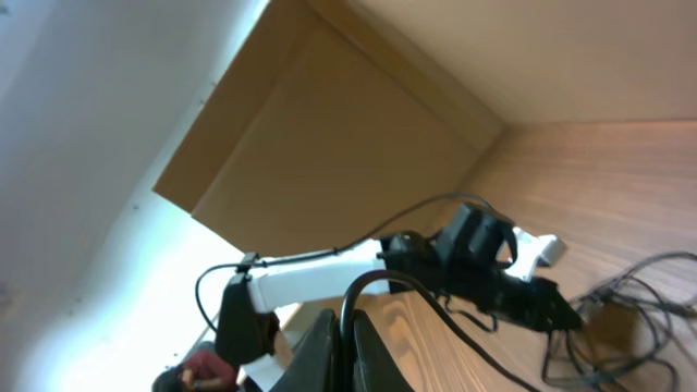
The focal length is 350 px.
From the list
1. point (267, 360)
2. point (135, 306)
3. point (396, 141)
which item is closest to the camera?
point (267, 360)

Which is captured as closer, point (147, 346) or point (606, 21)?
point (606, 21)

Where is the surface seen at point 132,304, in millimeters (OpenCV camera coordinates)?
(-1393, 716, 2295)

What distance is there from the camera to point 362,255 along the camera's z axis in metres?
0.445

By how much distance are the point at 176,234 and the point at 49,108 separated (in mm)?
998

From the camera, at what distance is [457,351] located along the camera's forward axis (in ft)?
2.124

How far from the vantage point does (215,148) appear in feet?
3.352

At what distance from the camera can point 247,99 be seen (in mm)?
997

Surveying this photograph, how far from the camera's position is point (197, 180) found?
1.038 metres

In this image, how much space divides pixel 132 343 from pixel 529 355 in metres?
2.606

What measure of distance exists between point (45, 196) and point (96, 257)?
18.46 inches

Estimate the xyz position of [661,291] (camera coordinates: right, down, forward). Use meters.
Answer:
(0.379, 0.115, 0.418)

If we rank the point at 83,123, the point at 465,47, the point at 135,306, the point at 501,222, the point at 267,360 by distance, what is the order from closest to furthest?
the point at 501,222, the point at 267,360, the point at 465,47, the point at 83,123, the point at 135,306

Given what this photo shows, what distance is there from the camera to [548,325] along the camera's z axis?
450 millimetres

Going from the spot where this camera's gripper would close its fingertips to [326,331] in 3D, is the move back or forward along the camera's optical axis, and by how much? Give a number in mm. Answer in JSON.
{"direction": "back", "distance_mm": 17}

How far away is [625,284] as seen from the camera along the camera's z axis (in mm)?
459

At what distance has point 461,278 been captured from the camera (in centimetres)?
44.7

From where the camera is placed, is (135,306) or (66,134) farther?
(135,306)

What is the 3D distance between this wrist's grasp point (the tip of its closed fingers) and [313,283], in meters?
0.360

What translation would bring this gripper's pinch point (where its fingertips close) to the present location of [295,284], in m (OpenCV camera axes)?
(-0.062, 0.078, 0.350)

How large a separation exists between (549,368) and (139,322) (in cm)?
253.4

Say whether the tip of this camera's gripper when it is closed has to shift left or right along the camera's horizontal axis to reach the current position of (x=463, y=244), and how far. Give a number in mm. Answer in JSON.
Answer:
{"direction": "right", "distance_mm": 149}

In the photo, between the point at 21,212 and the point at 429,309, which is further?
the point at 21,212

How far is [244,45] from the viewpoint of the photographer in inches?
38.10

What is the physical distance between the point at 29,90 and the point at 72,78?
0.256 m

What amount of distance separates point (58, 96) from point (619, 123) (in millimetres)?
2540

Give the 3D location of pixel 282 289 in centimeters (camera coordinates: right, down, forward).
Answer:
(-7.9, 11.9, 44.6)
